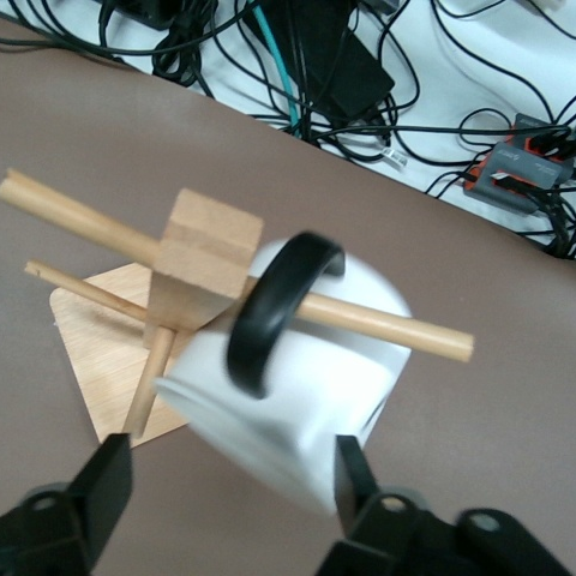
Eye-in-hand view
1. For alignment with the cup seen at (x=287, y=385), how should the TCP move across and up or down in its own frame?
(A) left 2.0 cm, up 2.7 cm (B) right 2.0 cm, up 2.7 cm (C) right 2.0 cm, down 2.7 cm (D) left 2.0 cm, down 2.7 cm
B
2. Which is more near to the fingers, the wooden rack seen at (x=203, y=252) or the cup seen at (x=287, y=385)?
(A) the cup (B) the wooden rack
A
